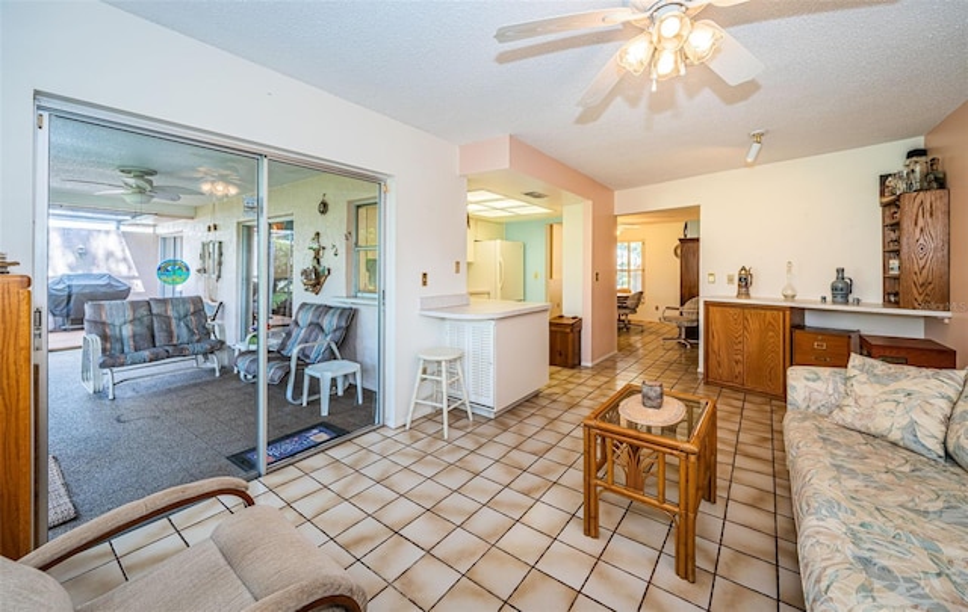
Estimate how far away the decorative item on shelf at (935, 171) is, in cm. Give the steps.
Endpoints: (934, 156), (936, 189)
Real span ≈ 26.8 cm
Span in the image = √((936 − 934)² + (189 − 156)²) = 33 px
Focal length ≈ 380 px
Depth = focal length × real span / span in the image = 380 × 26.8 / 33 = 308.6 cm
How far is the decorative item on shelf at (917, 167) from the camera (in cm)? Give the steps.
Endpoints: (916, 148), (916, 191)
Real span ≈ 36.0 cm
Span in the image = 191 − 148 = 43 px
Depth = focal length × real span / span in the image = 380 × 36.0 / 43 = 318.1 cm
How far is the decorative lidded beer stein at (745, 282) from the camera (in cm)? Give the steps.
Endpoints: (746, 266), (743, 298)
Real span ≈ 38.1 cm
Span in the image = √((746 − 743)² + (298 − 266)²) = 32 px
Depth = focal length × real span / span in the image = 380 × 38.1 / 32 = 452.4 cm
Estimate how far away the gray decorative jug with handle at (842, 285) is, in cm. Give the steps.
Endpoints: (842, 267), (839, 304)
Real span ≈ 37.7 cm
Span in the image = √((842 − 839)² + (304 − 267)²) = 37 px
Depth = focal length × real span / span in the image = 380 × 37.7 / 37 = 387.2 cm
